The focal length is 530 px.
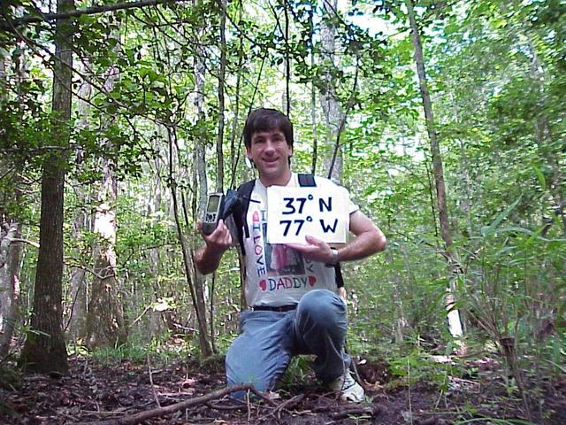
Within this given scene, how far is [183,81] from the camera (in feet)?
23.6

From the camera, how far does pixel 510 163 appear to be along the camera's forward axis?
6.59 m

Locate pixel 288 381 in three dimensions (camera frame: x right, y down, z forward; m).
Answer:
(0.04, 1.05, 3.31)

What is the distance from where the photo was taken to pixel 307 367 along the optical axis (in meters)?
3.67

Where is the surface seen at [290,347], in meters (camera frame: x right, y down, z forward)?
(0.04, 0.78, 3.06)

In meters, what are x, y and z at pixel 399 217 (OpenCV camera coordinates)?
(2.04, 0.09, 9.36)

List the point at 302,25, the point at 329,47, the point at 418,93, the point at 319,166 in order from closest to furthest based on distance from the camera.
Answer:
1. the point at 302,25
2. the point at 418,93
3. the point at 329,47
4. the point at 319,166

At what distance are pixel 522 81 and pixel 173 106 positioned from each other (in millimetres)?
3631

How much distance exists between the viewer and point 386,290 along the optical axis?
5219mm

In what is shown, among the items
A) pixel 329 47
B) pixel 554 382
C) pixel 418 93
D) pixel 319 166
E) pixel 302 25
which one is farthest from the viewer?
pixel 319 166

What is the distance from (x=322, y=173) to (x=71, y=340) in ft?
22.1

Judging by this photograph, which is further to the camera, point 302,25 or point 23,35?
point 302,25

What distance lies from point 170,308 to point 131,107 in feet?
27.2

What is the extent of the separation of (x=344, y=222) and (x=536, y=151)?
307 cm

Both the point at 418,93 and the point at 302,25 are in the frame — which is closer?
the point at 302,25

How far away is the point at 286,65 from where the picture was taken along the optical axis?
3.84m

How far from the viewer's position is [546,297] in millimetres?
1866

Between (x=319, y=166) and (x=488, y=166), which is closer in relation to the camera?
(x=488, y=166)

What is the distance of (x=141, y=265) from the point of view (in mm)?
10062

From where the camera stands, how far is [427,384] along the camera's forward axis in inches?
113

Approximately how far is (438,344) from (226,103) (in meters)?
6.62

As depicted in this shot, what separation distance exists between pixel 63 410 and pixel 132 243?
5.95 meters

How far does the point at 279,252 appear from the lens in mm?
3117
